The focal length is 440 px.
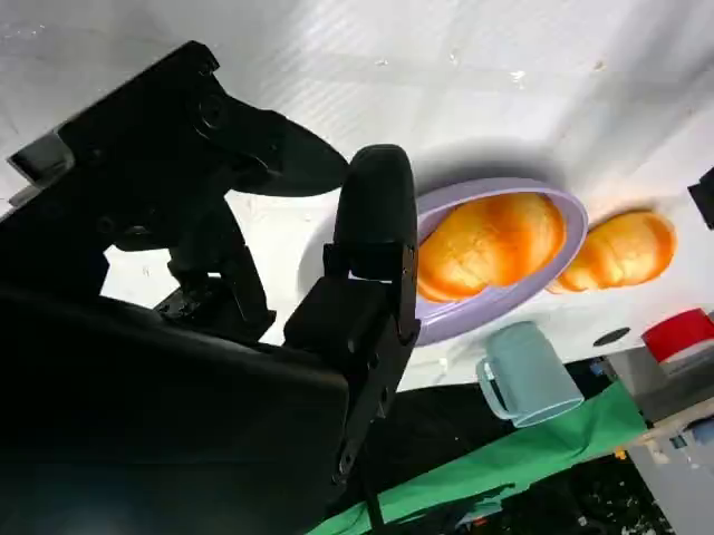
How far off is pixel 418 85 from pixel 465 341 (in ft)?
1.13

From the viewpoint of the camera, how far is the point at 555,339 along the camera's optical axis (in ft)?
1.89

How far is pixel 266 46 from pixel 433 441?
903 millimetres

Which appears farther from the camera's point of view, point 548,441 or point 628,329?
point 548,441

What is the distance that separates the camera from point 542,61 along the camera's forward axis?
8.02 inches

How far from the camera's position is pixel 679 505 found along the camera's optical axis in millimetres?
2096

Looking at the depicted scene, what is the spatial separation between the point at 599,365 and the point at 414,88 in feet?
3.84

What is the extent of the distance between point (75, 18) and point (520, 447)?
3.437ft

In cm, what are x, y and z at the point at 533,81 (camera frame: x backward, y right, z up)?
(-21.2, 8.6, 9.3)

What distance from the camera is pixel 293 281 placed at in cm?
29.4

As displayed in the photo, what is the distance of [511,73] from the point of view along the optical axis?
0.20 meters

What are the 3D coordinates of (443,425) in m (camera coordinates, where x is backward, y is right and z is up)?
(-0.951, 0.188, -0.336)

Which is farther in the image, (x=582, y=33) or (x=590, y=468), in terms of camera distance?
(x=590, y=468)

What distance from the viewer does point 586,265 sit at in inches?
13.49

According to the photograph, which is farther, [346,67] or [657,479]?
[657,479]

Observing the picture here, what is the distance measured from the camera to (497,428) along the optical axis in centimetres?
97.9

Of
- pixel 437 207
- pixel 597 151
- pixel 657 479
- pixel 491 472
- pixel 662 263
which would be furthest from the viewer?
pixel 657 479

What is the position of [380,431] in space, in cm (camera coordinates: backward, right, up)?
(-89.9, 4.9, -33.1)

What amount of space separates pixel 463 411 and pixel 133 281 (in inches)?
34.46

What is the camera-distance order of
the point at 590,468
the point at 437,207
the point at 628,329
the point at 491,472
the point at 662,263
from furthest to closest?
the point at 590,468
the point at 491,472
the point at 628,329
the point at 662,263
the point at 437,207

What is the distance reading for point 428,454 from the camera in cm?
90.9

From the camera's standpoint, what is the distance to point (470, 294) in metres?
0.28

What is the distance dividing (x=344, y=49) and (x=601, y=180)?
21.5 centimetres
